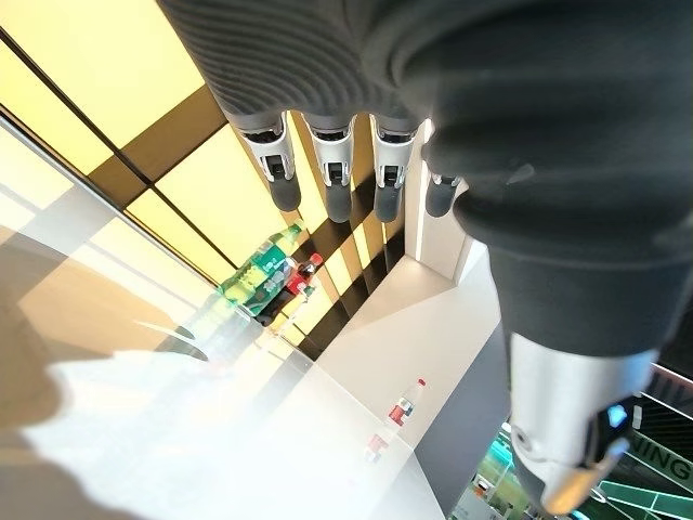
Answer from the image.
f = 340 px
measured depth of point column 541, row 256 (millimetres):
60
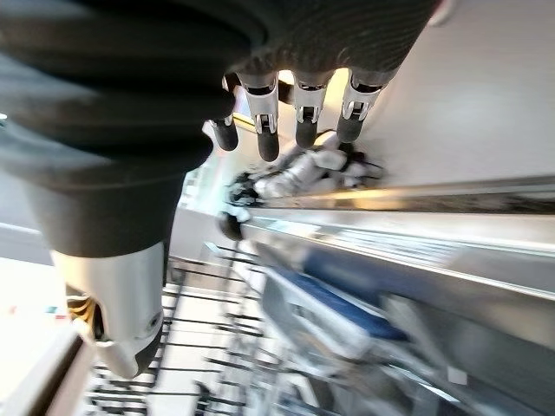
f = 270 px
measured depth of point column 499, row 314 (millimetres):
146
